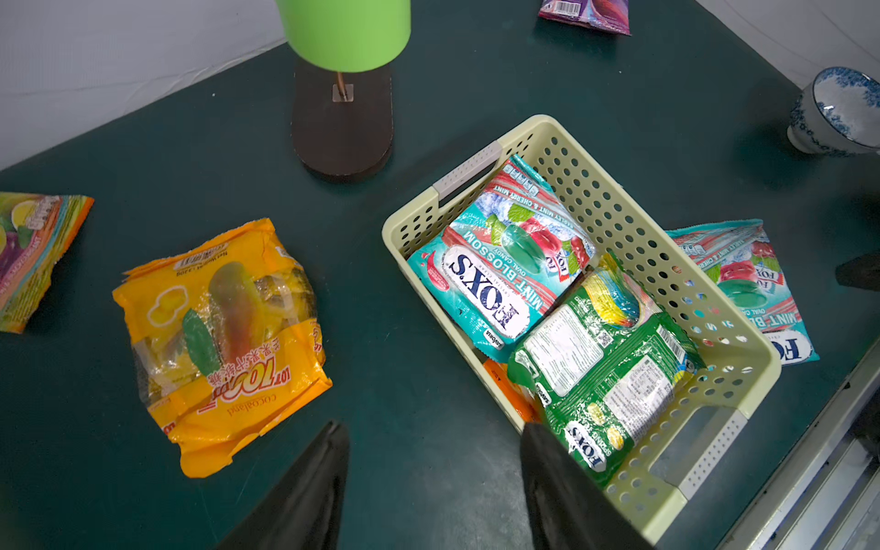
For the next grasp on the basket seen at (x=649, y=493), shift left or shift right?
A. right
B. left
A
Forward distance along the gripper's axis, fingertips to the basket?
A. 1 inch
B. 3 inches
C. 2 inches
B
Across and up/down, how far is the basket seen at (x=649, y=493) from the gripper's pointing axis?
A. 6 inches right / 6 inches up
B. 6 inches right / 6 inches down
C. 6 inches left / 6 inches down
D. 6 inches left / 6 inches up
B
